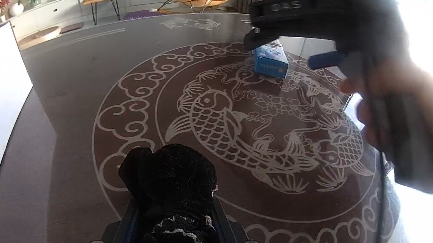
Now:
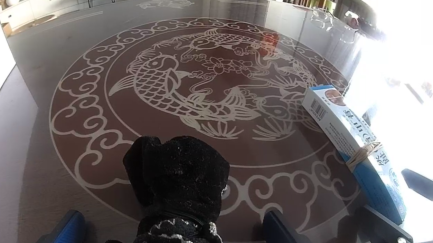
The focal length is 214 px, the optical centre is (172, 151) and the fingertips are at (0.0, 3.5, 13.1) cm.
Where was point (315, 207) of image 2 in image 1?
out of view
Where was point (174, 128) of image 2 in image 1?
[245, 183]
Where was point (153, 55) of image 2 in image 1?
[202, 89]
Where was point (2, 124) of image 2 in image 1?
[30, 166]
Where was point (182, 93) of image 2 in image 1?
[246, 141]
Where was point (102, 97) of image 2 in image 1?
[159, 143]
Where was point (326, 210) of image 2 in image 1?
out of view
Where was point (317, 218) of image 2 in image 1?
out of view
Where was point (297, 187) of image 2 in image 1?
[353, 234]
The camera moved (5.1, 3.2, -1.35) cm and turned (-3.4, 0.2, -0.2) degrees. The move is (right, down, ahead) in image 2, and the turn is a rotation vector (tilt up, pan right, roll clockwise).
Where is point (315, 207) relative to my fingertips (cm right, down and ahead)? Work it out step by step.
In image 1: out of view, so can't triangulate
Depth by eye ≈ 11.5 cm
Right of the camera ≈ 9.5 cm
Down from the camera ≈ 3.7 cm
From the fingertips = (right, down, depth) - fingertips = (9.5, 3.7, 11.5) - (0.0, 3.5, 13.1) = (9.5, 0.2, -1.6) cm
Between the fingers? no
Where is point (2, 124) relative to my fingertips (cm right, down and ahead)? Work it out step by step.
In image 1: (30, 166)
Lens distortion: too large to triangulate
Depth by eye ≈ 16.6 cm
Right of the camera ≈ -17.4 cm
Down from the camera ≈ -2.8 cm
From the fingertips = (right, down, depth) - fingertips = (-17.4, -2.8, 16.6) - (0.0, 3.5, 13.1) = (-17.4, -6.3, 3.5) cm
Between the fingers? no
